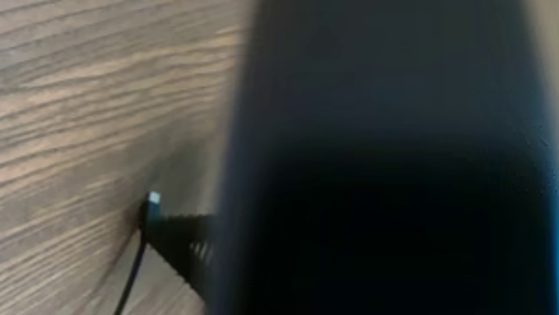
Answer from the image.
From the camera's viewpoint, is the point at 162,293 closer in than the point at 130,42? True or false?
false

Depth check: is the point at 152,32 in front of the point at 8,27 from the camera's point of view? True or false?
false

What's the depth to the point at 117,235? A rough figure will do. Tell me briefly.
I'd estimate 40 centimetres.

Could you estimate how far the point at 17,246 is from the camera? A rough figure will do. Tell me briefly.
33 centimetres or so.

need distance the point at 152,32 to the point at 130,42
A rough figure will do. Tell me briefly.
roughly 2 centimetres

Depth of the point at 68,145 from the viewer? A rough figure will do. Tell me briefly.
Looks like 35 centimetres.

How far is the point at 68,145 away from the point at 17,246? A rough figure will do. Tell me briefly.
Around 6 centimetres.

